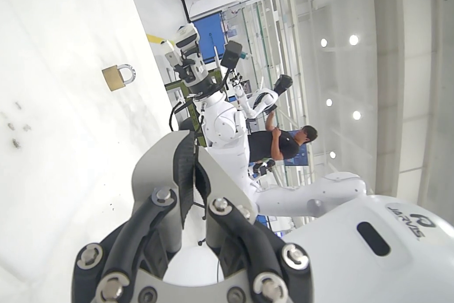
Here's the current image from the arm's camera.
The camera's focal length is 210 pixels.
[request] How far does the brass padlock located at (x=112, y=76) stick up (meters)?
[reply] About 0.029 m.
